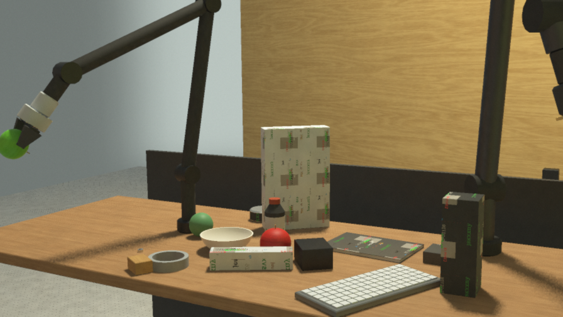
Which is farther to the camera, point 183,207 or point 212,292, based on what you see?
point 183,207

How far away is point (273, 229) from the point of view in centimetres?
156.9

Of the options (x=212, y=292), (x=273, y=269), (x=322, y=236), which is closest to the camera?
(x=212, y=292)

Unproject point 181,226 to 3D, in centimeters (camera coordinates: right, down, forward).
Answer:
(-28.0, 19.0, 180.2)

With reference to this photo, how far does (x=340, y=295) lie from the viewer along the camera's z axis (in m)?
1.27

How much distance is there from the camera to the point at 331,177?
6.891 feet

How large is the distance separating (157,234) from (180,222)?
0.240 ft

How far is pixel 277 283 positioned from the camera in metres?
1.39

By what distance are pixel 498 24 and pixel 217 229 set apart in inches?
33.92

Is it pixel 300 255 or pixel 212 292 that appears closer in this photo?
pixel 212 292

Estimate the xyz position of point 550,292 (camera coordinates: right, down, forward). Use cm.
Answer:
(55.5, 27.7, 132.4)

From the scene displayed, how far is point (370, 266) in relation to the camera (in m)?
1.50

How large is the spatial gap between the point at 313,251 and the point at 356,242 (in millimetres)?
230

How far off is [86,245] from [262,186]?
1.661 ft

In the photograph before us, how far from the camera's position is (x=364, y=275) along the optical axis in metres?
1.39

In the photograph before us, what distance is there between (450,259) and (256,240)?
589 mm

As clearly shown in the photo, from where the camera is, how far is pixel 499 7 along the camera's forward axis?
145.4 cm

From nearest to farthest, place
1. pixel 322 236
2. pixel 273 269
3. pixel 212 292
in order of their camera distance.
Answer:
1. pixel 212 292
2. pixel 273 269
3. pixel 322 236

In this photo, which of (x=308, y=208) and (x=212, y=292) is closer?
(x=212, y=292)

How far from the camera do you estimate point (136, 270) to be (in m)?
1.46

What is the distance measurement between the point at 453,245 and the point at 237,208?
111.4 cm

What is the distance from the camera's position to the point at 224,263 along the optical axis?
1482mm

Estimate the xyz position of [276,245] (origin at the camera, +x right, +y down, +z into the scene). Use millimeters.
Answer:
(-11, 209, 1540)
